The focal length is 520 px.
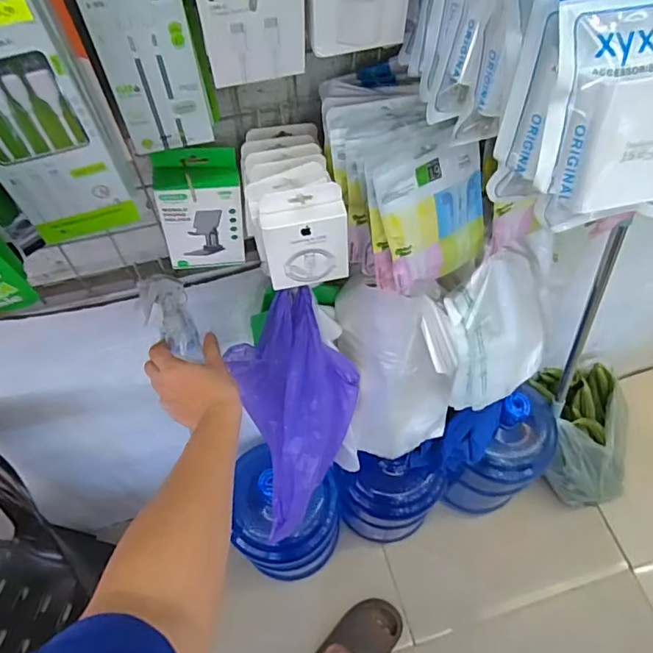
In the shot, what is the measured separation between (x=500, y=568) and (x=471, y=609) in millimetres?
123

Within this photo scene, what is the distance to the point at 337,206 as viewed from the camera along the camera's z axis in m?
0.453

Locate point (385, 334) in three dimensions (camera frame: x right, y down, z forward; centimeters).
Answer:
(7.9, 1.0, 69.6)

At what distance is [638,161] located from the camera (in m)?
0.256

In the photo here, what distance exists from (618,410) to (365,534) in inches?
28.27

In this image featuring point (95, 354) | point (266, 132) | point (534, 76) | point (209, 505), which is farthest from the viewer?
point (95, 354)

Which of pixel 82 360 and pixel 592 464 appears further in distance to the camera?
pixel 592 464

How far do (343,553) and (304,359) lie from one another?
2.857 ft

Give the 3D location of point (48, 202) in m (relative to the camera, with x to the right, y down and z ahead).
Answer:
(-0.202, -0.090, 0.378)

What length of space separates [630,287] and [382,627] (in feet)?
3.227

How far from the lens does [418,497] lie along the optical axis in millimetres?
1129

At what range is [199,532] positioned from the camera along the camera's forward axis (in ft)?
1.440

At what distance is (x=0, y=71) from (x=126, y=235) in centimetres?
29.3

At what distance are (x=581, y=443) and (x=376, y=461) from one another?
53.0 cm

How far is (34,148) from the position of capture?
1.145 ft

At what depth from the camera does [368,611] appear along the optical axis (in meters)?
1.275

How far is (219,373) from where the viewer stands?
604mm

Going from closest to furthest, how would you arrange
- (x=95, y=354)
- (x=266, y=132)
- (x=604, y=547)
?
(x=266, y=132) → (x=95, y=354) → (x=604, y=547)

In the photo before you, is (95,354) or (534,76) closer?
(534,76)

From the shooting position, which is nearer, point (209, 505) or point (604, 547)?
point (209, 505)

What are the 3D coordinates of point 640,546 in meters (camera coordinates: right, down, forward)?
(0.894, 0.627, 1.475)

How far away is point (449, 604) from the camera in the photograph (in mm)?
1286

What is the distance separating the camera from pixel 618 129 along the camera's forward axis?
244 millimetres
